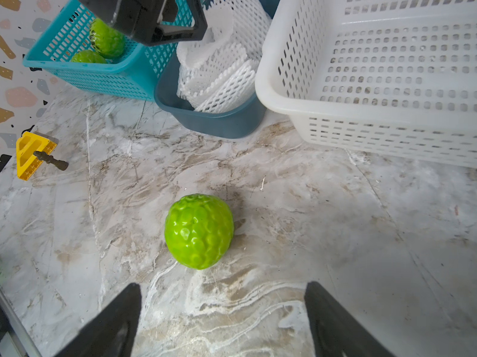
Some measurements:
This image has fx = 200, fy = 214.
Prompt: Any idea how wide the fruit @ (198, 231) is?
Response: 69 millimetres.

